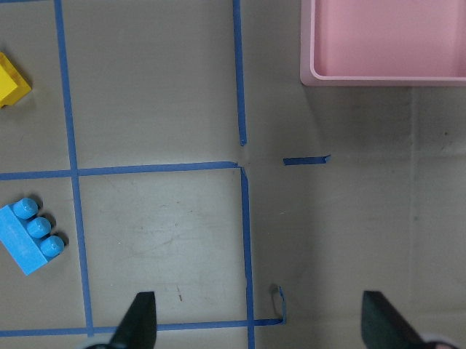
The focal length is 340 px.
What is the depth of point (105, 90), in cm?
46.5
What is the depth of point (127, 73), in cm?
46.2
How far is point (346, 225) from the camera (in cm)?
48.7
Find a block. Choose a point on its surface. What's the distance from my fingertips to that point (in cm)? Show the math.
Where the fingertips would meet: pixel (261, 296), depth: about 16.0 cm
Block: pixel (23, 233), depth: about 45.7 cm
Forward = object depth - fingertip depth = 45.7 - 16.0 = 29.7 cm
Right of the fingertips: about -29.9 cm
Down from the fingertips: about 2.0 cm
Total distance = sqrt(forward^2 + right^2 + down^2) = sqrt(29.7^2 + (-29.9)^2 + 2.0^2) = 42.2 cm
